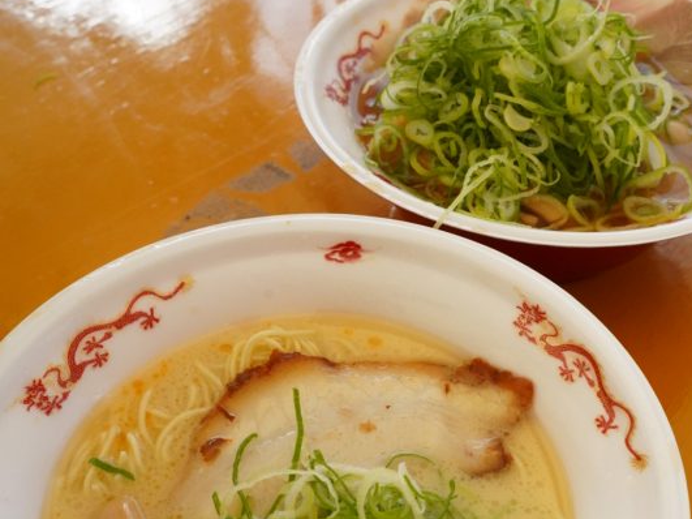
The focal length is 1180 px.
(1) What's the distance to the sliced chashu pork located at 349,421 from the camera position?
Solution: 32.4 cm
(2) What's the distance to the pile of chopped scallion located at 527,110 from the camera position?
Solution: 39.5 cm
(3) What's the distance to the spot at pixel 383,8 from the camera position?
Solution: 45.7 cm
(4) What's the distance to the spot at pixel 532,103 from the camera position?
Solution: 39.2 cm
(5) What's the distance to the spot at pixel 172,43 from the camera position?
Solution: 50.0 cm
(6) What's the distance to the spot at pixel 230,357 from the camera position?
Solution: 34.1 cm
